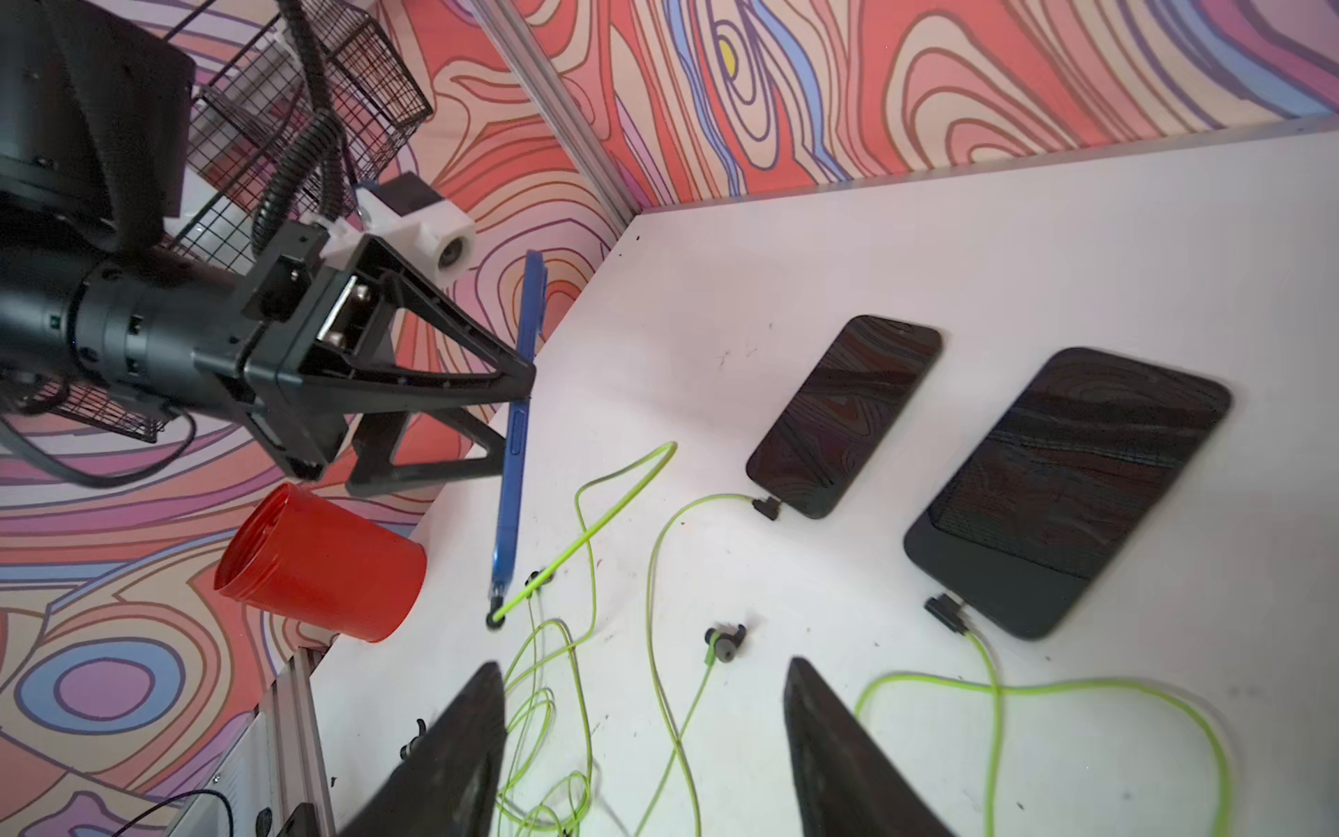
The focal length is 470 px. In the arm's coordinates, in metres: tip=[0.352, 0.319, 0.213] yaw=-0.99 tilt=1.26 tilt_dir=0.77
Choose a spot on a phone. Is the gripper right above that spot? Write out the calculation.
Phone: at (816, 448)
Going straight down, the gripper lands at: (865, 800)
Gap right in the picture ≈ 0.024 m, after correcting for the viewing angle (in raw pixels, the point is left of the landing spot)
Gap up in the picture ≈ 0.183 m
Picture right, in the arm's axes = (cos(yaw), sin(yaw)) = (cos(-0.99), sin(-0.99)) = (0.549, -0.836)
Picture up, in the arm's axes = (-sin(yaw), cos(yaw)) = (0.836, 0.549)
Move = gap right × picture right + gap up × picture up = 0.024 × (0.549, -0.836) + 0.183 × (0.836, 0.549) = (0.166, 0.080) m
Goal = tip + move = (0.352, 0.319) + (0.166, 0.080) = (0.518, 0.399) m
Distance to move = √(0.166² + 0.080²) = 0.184 m
Lined up (within 0.02 m)? 0.184 ≥ 0.02, so no
